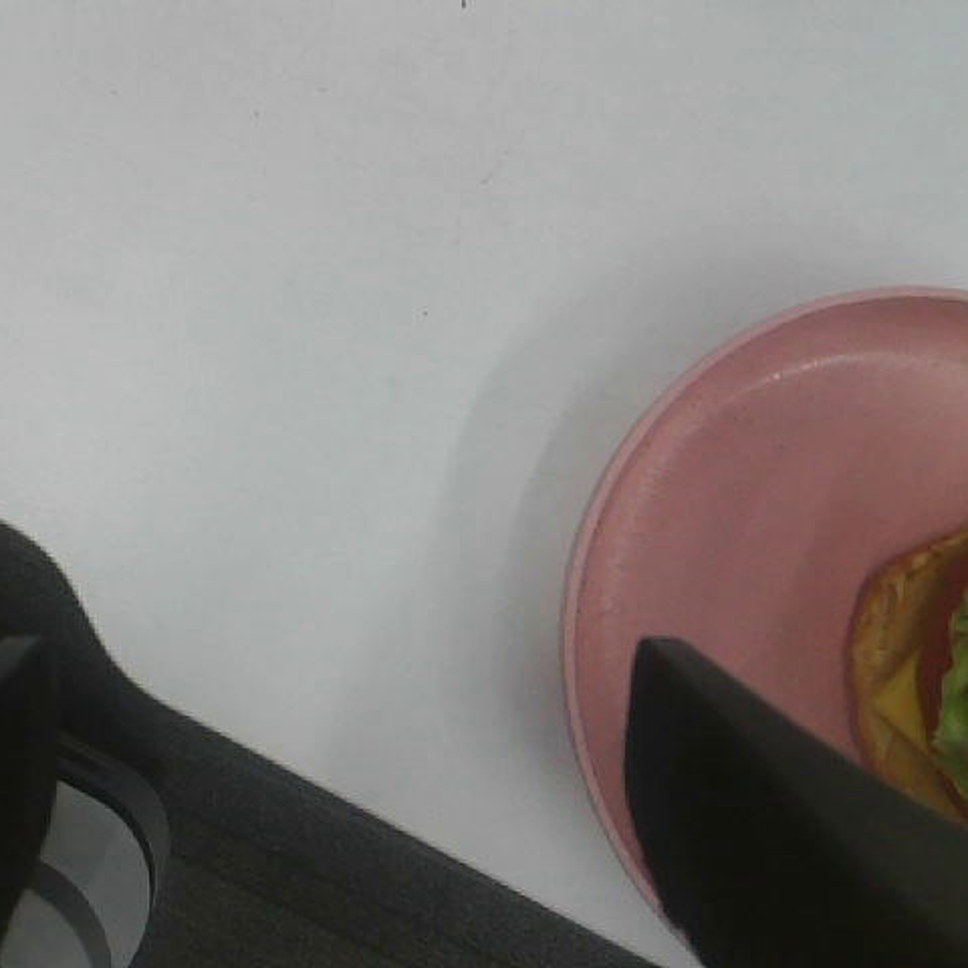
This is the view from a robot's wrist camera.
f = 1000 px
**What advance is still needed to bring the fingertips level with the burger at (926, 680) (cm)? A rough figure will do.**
Approx. 11 centimetres.

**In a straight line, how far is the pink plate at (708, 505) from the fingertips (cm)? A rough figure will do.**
Approx. 21 centimetres.

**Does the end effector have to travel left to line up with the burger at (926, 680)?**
No.

